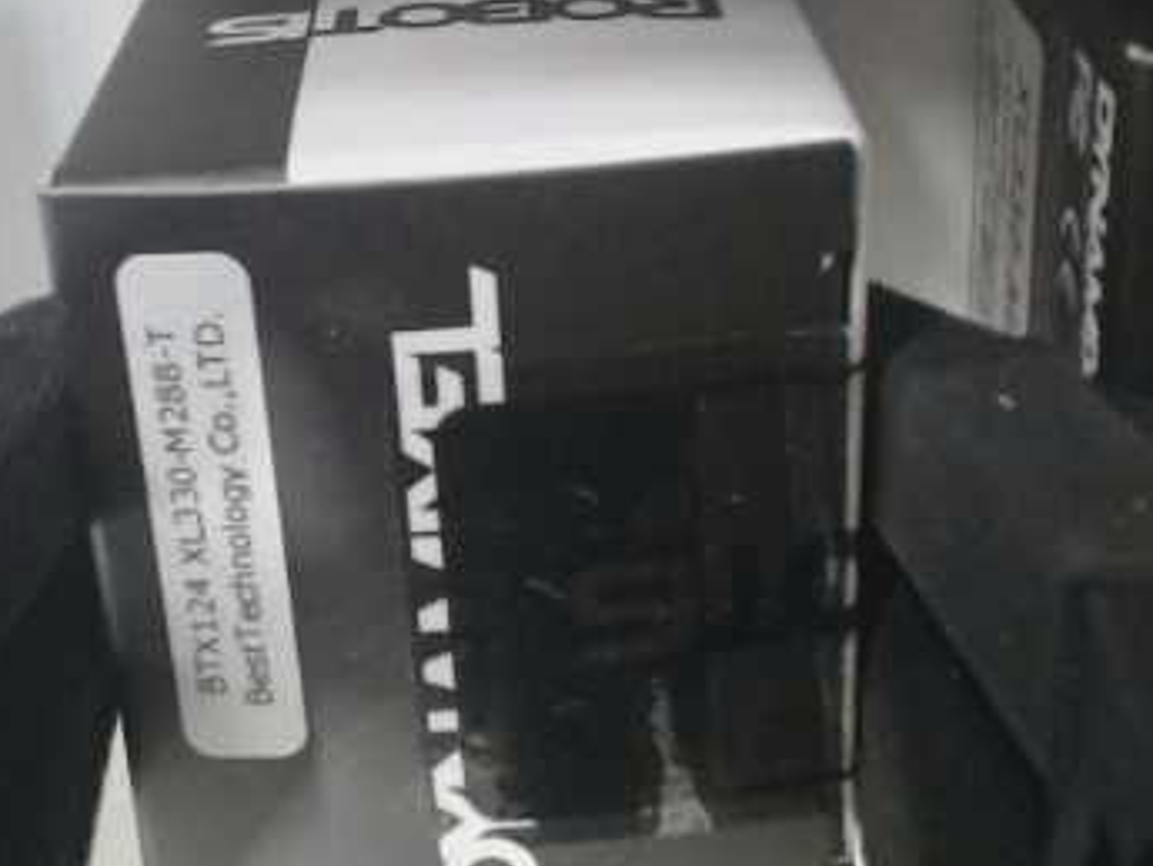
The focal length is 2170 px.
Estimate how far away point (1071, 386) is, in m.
0.12
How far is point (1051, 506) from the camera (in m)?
0.10
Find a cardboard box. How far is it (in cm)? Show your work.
Pixel: (459, 282)
Edges: (93, 439), (854, 435)
Span in the image = √((854 - 93)² + (439 - 435)²) = 761 px
True span ≈ 4.5 cm
Depth = focal length × true span / span in the image = 2170 × 4.5 / 761 = 12.8 cm
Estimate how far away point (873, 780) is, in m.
0.13
